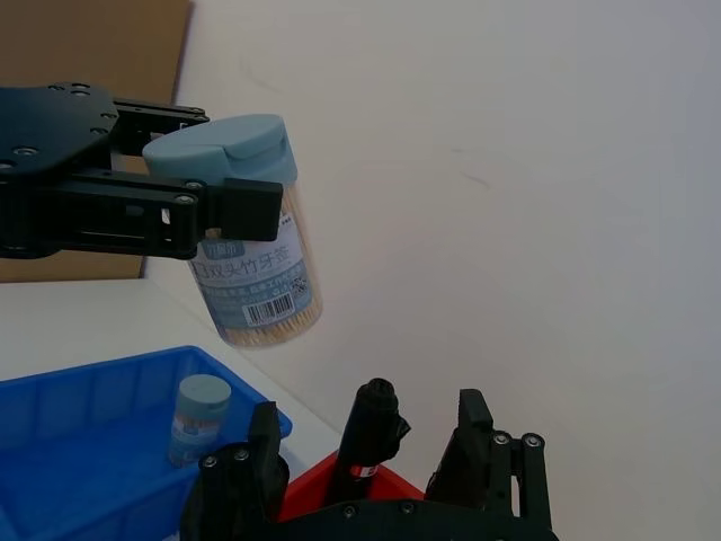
Question: Which is closer to where the photo was taken from, pixel (64,58) or pixel (659,494)?
Answer: pixel (659,494)

Question: Which is closer to where the photo was taken from, pixel (442,210) or pixel (178,475)?
Answer: pixel (178,475)

Question: Which is closer to where the photo was taken from, pixel (605,25) or pixel (221,507)?
Answer: pixel (221,507)

Question: How far apart, point to point, are pixel (442,210) and pixel (221,507) in cm? Number only.
Answer: 39.6

